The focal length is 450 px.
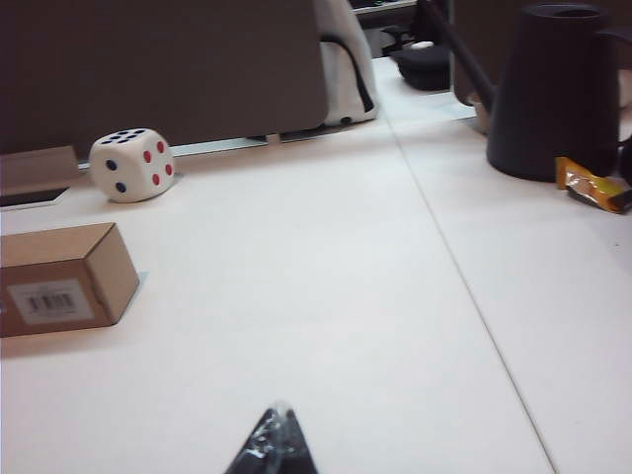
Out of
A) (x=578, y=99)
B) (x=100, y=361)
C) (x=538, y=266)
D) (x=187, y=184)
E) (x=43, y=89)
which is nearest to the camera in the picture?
(x=100, y=361)

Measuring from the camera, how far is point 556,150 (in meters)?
0.49

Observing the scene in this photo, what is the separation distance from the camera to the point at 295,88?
2.316 feet

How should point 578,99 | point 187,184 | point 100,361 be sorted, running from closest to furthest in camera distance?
1. point 100,361
2. point 578,99
3. point 187,184

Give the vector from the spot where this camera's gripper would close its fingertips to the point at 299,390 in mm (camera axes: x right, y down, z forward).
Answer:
(-5, 63, 196)

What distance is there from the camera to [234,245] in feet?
1.55

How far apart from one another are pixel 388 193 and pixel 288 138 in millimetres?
298

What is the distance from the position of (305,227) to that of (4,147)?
585 mm

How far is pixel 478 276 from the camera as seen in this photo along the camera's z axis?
0.37 m

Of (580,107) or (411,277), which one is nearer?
(411,277)

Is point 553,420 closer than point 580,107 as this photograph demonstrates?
Yes

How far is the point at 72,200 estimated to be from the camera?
25.65 inches

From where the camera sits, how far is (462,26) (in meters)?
0.66

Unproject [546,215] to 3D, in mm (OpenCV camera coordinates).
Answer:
(221, -20, 444)

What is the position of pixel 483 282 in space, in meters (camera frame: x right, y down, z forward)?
(0.131, 0.038, 0.364)

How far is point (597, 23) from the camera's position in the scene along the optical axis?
0.43 metres

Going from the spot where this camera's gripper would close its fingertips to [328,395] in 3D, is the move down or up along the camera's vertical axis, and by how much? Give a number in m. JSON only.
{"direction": "down", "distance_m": 0.064}

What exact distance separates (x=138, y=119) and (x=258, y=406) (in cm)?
58.8

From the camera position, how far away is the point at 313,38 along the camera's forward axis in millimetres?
667

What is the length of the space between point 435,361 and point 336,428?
81 mm

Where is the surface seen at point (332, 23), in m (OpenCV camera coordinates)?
(0.017, -0.344, 0.731)

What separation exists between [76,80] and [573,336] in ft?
2.41

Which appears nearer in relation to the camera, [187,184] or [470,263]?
[470,263]

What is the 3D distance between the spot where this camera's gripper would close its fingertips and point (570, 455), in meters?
0.21

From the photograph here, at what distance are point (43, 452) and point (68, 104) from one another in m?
0.60

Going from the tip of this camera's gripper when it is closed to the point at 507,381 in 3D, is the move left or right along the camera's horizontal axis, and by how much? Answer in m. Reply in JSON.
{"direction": "right", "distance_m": 0.123}

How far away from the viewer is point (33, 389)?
1.061 ft
